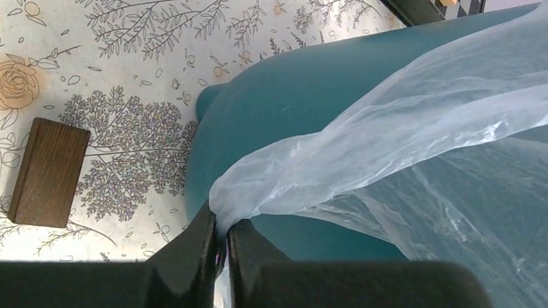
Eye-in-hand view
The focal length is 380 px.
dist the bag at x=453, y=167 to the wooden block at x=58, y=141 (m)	0.20
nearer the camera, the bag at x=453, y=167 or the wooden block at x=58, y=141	bag
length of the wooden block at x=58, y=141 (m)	0.06
